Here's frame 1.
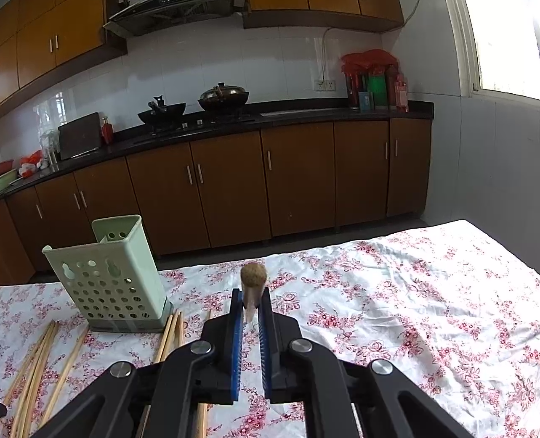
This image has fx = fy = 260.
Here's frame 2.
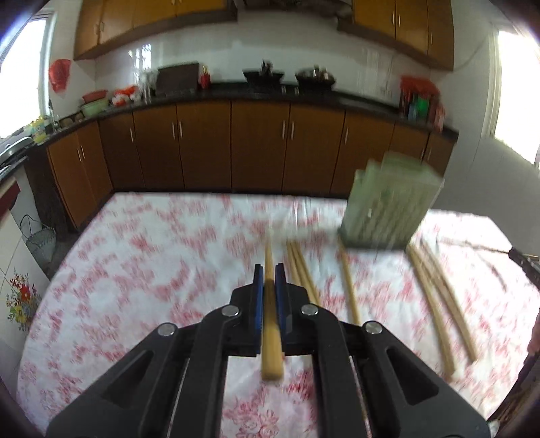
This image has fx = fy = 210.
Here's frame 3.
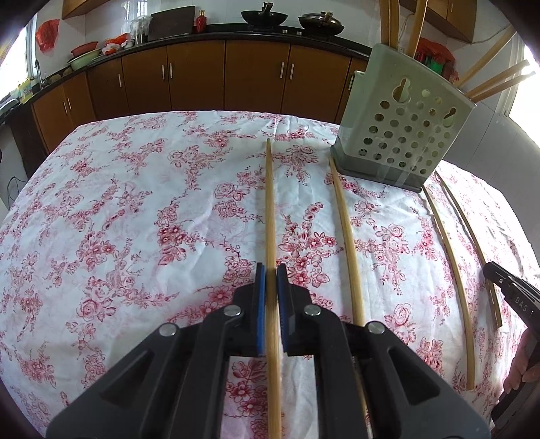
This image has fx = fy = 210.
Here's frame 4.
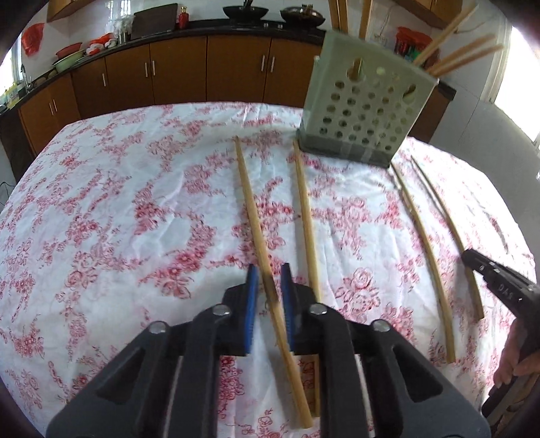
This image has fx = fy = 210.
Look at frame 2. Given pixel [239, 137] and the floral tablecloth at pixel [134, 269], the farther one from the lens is pixel [239, 137].
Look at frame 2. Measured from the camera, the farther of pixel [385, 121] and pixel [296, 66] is pixel [296, 66].
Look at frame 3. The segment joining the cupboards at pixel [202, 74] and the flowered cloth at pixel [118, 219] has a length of 128 centimeters.
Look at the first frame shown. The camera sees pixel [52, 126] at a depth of 151 centimeters.
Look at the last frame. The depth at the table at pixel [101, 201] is 15 centimeters.
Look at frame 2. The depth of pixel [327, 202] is 41 centimeters.
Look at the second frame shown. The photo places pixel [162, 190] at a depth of 153 centimeters.
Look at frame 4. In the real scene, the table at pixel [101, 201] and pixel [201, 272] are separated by 13 centimeters, point to point.
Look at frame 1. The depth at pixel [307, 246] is 157 centimeters.
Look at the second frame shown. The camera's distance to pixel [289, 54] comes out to 136 centimeters.
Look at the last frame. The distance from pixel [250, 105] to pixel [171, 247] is 26 centimeters.
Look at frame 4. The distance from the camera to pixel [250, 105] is 29 centimeters.
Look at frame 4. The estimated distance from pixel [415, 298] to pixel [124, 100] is 172 centimeters.
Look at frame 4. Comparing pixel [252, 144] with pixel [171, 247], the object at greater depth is pixel [252, 144].
